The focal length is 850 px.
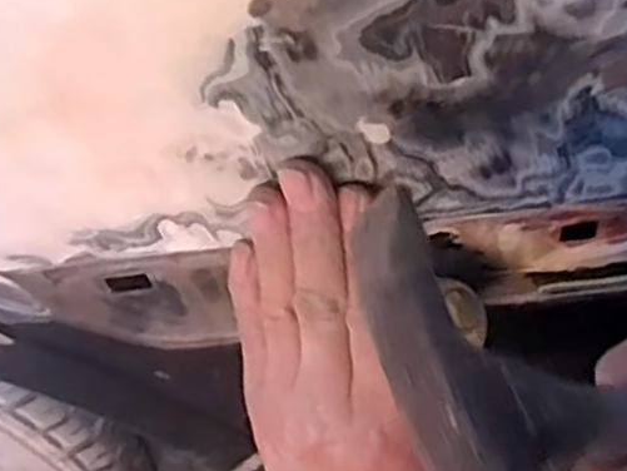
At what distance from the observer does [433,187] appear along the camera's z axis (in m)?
0.281

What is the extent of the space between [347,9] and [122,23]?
59mm

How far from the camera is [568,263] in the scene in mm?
323

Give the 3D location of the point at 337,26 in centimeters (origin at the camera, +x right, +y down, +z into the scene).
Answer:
(0.8, -5.6, 23.4)

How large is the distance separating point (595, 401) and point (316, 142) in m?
0.116

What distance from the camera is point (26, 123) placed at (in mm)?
257

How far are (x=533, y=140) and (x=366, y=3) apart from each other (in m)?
0.074

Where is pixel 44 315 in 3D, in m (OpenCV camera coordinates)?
(-0.096, 0.030, 0.328)

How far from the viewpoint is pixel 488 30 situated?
9.27 inches

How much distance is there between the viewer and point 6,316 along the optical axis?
32.8cm

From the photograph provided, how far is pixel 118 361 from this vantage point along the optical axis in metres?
0.366

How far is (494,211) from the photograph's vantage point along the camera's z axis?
0.293 meters

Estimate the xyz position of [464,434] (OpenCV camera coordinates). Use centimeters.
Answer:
(3.0, 3.9, 16.4)

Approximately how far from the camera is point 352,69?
0.245m

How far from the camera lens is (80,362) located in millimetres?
365

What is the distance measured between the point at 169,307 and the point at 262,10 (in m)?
0.143
